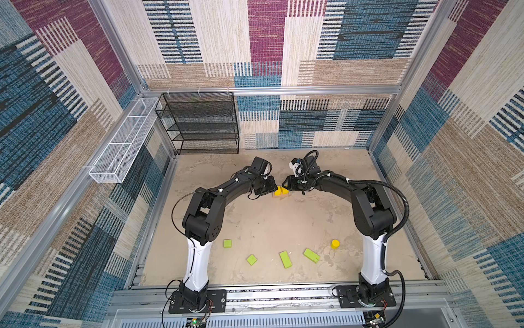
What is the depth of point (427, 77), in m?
0.830
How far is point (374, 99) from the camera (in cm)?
102.6
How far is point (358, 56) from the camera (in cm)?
86.0
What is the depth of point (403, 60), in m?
0.882
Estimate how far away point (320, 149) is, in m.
1.255
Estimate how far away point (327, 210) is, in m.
0.981
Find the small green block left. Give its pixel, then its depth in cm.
(227, 243), 87.3 cm
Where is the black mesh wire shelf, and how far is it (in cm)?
(195, 123), 112.2 cm
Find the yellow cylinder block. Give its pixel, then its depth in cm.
(335, 243), 85.7 cm
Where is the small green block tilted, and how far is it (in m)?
(251, 259), 0.834 m
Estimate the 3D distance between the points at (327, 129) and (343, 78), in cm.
30.2
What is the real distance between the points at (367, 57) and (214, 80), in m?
0.663
